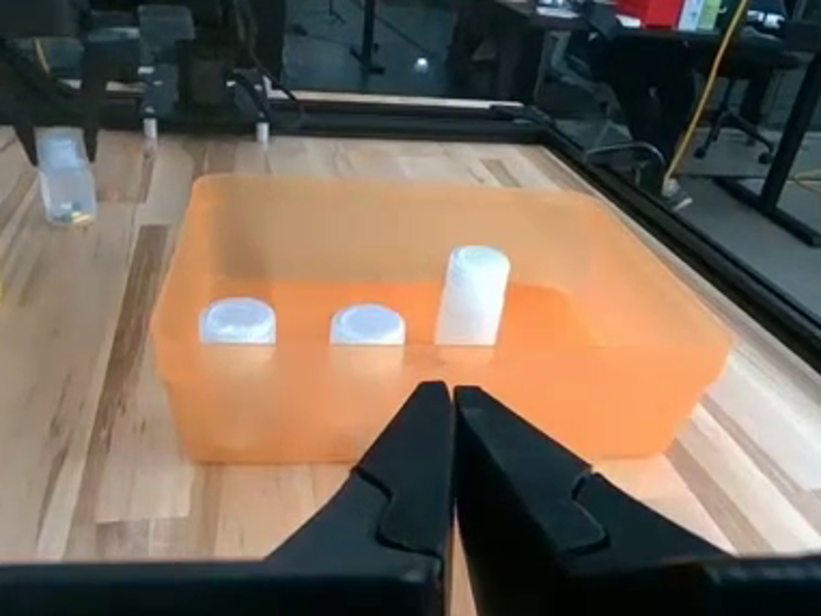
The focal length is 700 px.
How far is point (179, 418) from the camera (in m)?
0.290
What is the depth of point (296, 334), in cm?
39.7
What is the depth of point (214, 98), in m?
0.707
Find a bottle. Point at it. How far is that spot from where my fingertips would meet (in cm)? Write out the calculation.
Where the fingertips would meet: at (458, 410), depth ≈ 10.9 cm
Bottle: at (67, 177), depth ≈ 47.6 cm
Ahead = object depth - fingertip depth = 47.6 - 10.9 = 36.7 cm
Right of the fingertips ≈ -23.2 cm
Down from the fingertips ≈ -9.6 cm
Straight-line distance = sqrt(ahead^2 + right^2 + down^2) = sqrt(36.7^2 + (-23.2)^2 + (-9.6)^2) = 44.5 cm
